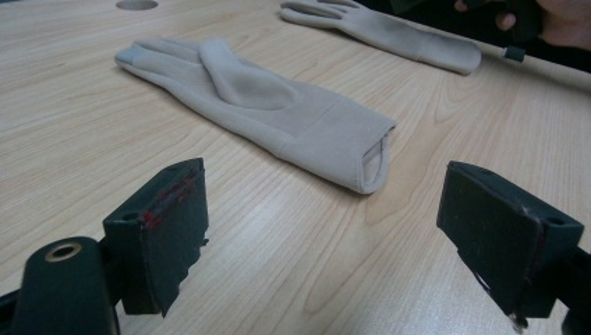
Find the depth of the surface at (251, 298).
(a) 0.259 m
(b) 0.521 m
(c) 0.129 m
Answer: (c)
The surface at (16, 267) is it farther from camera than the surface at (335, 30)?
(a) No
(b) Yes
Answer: (a)
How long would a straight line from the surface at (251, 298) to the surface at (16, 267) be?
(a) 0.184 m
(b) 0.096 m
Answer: (b)
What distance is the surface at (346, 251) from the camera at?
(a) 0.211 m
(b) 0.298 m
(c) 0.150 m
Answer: (c)
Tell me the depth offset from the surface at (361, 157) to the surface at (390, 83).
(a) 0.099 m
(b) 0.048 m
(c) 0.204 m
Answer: (a)
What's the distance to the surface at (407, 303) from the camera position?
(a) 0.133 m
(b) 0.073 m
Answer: (a)
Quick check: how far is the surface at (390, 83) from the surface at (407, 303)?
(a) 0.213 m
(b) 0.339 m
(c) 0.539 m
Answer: (a)
